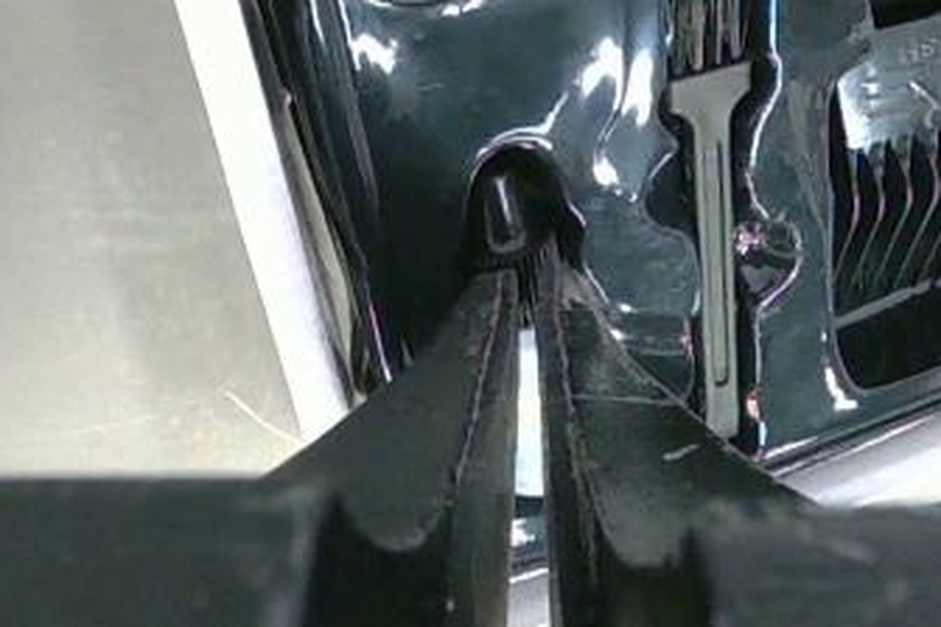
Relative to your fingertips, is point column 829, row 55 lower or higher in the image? In the image, point column 829, row 55 appears higher than the fingertips.
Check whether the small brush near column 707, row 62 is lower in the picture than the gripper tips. No.
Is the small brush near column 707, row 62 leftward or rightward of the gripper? Right, that's it.
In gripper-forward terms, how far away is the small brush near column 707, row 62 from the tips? The small brush near column 707, row 62 is 0.021 metres ahead.
